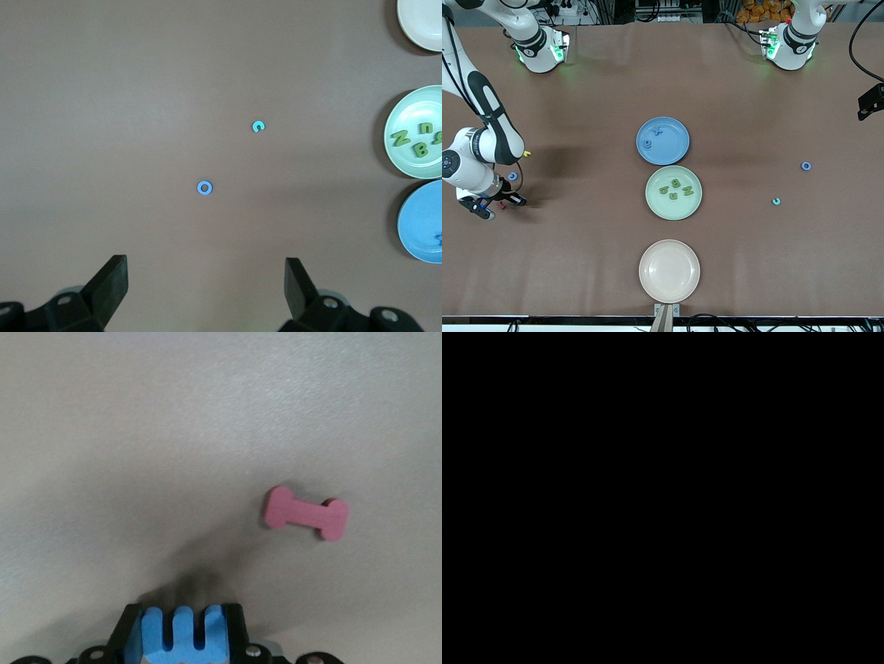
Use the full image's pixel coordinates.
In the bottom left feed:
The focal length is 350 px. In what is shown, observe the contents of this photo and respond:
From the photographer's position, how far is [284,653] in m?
0.16

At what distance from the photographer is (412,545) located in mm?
154

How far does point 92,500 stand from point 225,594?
7.2cm

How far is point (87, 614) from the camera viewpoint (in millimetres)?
158

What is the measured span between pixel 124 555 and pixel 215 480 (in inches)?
2.05

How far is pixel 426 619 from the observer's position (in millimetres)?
158

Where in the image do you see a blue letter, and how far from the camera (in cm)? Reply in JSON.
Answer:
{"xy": [181, 636], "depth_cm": 14.4}

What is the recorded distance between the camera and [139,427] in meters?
0.15

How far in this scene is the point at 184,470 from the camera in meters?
0.15

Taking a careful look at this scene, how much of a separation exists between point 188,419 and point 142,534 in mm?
53

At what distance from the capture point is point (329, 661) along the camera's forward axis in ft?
0.36

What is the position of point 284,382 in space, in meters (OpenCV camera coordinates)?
(0.026, -0.048, 0.146)

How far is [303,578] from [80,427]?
0.380ft

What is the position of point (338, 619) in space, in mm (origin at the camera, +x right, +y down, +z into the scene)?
(52, 54, 158)

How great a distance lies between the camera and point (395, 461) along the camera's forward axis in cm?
15.0
